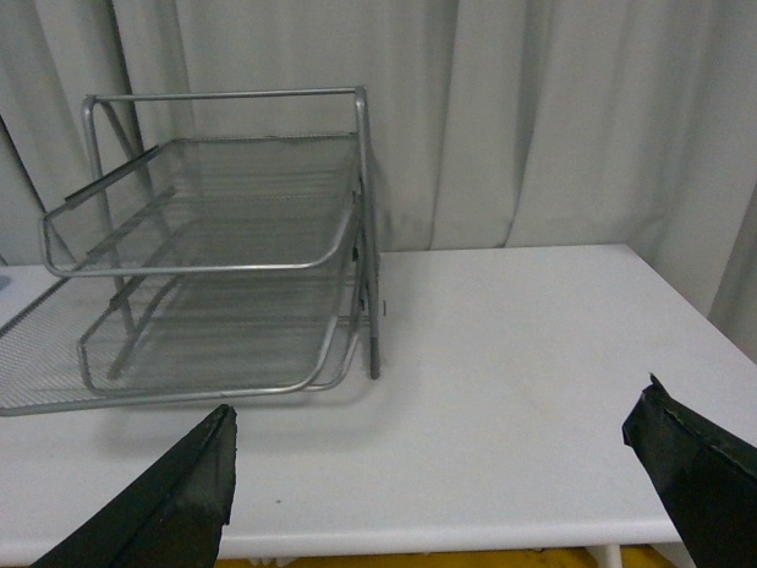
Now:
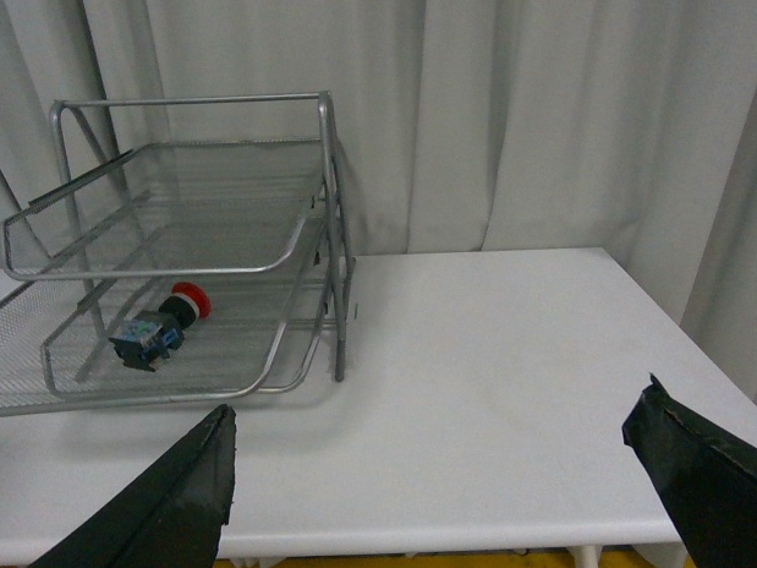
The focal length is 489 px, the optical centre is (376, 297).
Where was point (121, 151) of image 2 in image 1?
[146, 146]
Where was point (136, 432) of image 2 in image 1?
[172, 430]
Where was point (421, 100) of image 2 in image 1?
[450, 96]
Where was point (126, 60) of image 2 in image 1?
[154, 55]
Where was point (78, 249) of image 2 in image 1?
[110, 245]
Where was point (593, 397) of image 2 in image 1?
[631, 394]
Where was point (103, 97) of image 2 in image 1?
[129, 91]
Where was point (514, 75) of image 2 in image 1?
[545, 70]
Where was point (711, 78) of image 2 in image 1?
[746, 73]
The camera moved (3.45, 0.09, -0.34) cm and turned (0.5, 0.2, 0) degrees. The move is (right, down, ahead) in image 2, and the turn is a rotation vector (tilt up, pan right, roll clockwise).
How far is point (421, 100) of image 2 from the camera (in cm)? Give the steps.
Same point in image 1: (450, 96)
Lens distortion: small
Without the rotation = (450, 96) rotated by (-0.5, -0.2, 0) degrees = (448, 101)
Disparity in x = 448 − 421 = 27 px
Pixels from centre = 448 − 376 = 72 px
Depth = (focal length × move right − pixels from centre × move ahead) ÷ disparity = (489 × 3.45 − 72 × (-0.34)) ÷ 27 = (1687.05 − (-24.48)) ÷ 27 = 1711.53 ÷ 27 = 63.4 cm
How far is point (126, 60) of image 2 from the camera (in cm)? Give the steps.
Same point in image 1: (154, 55)
Lens distortion: small
Without the rotation = (154, 55) rotated by (-0.5, -0.2, 0) degrees = (153, 60)
Disparity in x = 153 − 126 = 27 px
Pixels from centre = 153 − 376 = -223 px
Depth = (focal length × move right − pixels from centre × move ahead) ÷ disparity = (489 × 3.45 − (-223) × (-0.34)) ÷ 27 = (1687.05 − 75.82) ÷ 27 = 1611.23 ÷ 27 = 59.7 cm
